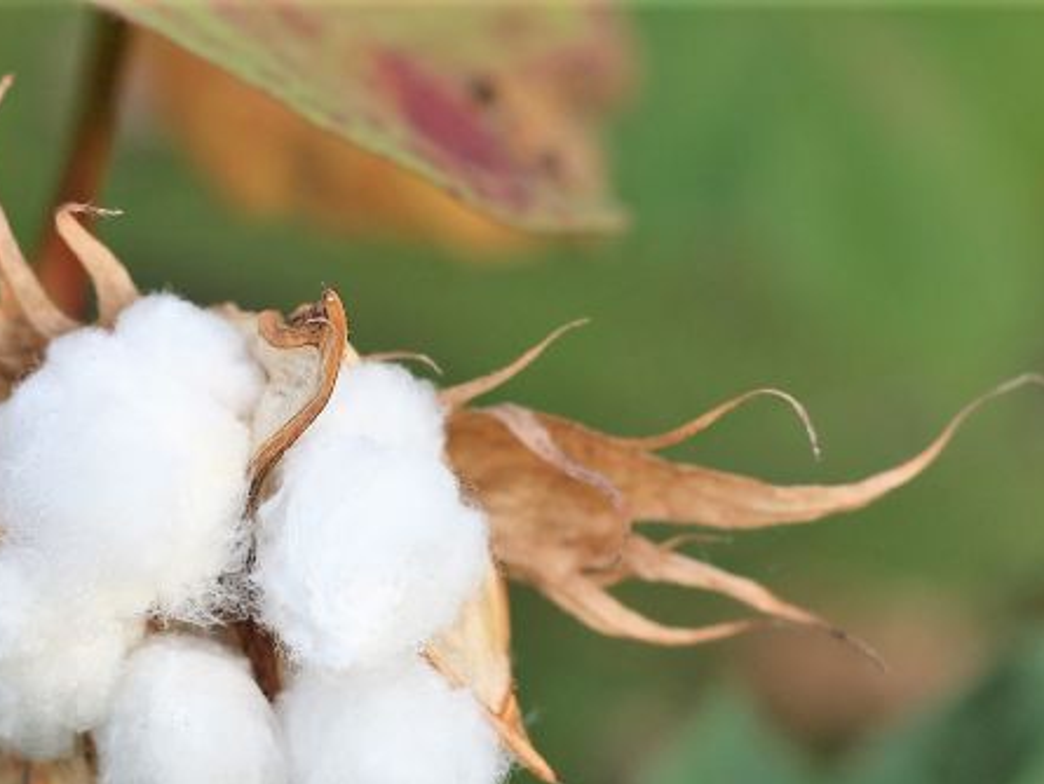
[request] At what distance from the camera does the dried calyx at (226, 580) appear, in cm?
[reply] 34.1cm
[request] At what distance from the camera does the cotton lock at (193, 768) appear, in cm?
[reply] 33.0cm
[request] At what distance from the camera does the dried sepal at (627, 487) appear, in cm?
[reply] 35.0cm
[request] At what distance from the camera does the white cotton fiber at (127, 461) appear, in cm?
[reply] 33.4cm
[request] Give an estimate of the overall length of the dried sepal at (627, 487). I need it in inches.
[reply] 2.3in
